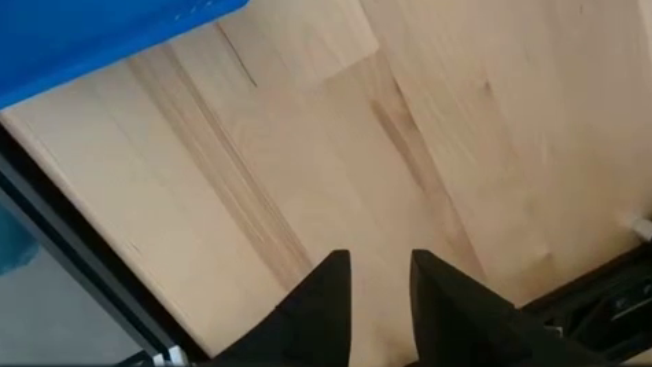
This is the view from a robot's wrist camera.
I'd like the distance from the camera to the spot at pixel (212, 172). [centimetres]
24.9 centimeters

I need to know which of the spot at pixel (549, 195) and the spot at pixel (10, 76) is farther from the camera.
The spot at pixel (549, 195)

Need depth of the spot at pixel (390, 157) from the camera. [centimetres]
25.6 centimeters

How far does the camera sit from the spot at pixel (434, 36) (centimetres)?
23.4 centimeters

